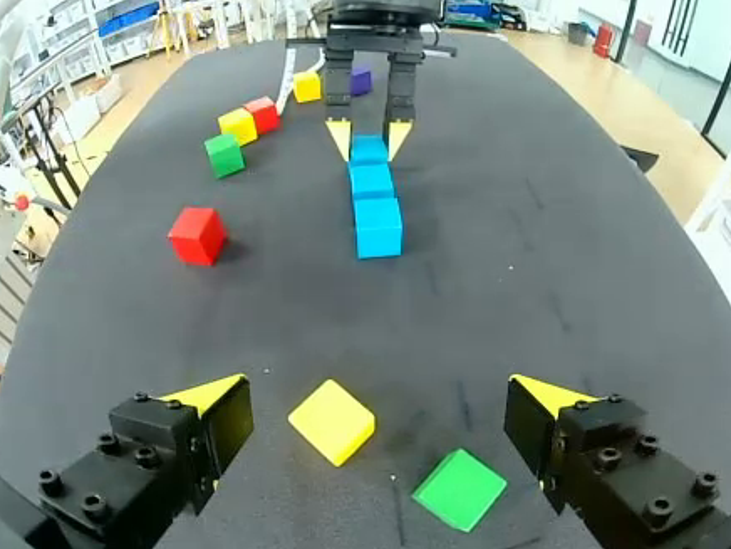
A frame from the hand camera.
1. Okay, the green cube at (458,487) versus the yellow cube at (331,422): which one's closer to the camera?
The green cube is closest.
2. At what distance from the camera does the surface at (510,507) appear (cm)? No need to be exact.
15 cm or so.
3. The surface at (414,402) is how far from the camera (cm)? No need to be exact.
Somewhere near 19 cm.
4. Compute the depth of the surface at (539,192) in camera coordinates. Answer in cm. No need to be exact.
About 29 cm.
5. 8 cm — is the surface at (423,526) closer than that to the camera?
no
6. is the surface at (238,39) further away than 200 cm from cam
yes
